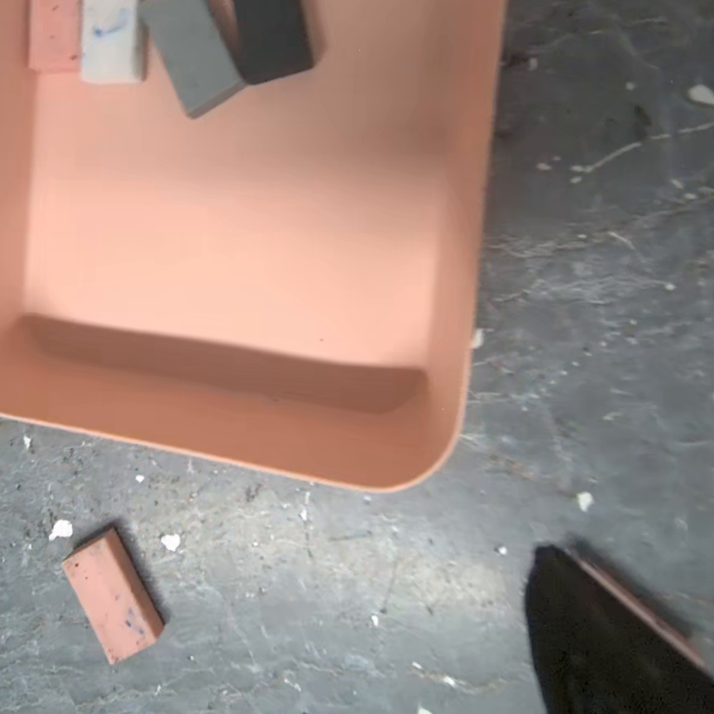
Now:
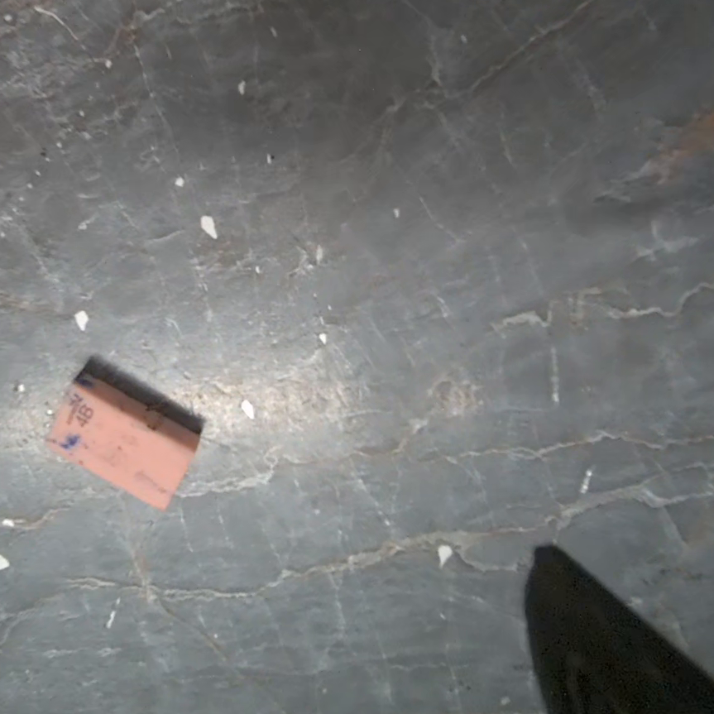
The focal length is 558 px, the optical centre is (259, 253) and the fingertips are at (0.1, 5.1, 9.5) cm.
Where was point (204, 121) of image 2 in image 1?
out of view
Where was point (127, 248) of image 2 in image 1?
[650, 445]
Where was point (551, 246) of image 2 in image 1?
out of view
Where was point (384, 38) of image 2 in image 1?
out of view
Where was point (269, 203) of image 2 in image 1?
out of view
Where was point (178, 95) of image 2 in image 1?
out of view
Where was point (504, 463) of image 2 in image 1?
out of view
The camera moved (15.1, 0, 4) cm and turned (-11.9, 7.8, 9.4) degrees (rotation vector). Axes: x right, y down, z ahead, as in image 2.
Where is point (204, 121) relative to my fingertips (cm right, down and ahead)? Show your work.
In image 1: out of view, so can't triangulate
Depth by eye ≈ 16.0 cm
Right of the camera ≈ -1.6 cm
Down from the camera ≈ -3.5 cm
Offset = (right, down, depth) − fingertips = (-1.6, -3.5, 16.0) − (0.1, 5.1, 9.5) = (-1.7, -8.6, 6.5) cm
Is that point where the fingertips would close? no
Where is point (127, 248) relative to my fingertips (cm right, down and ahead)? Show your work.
In image 1: (650, 445)
Lens distortion: small
With the camera's turn undone = (650, 445) rotated by (11.9, -7.8, -9.4) degrees = (549, 261)
Disparity in x = 549 − 127 = 422 px
Pixels from centre = 549 − 259 = 290 px
Depth = (focal length × move right − pixels from centre × move ahead) ÷ disparity = (558 × 15.1 − 290 × 4) ÷ 422 = (8425.8 − 1160) ÷ 422 = 7265.8 ÷ 422 = 17.2 cm
Right of the camera = (x − centre x) × depth ÷ focal length = (127 − 259) × 17.2 ÷ 558 = -4.1 cm
Down from the camera = (y − centre y) × depth ÷ focal length = (248 − 253) × 17.2 ÷ 558 = -0.2 cm
Offset = (right, down, depth) − fingertips = (-4.1, -0.2, 17.2) − (0.1, 5.1, 9.5) = (-4.2, -5.3, 7.7) cm
Is that point where the fingertips would close? no
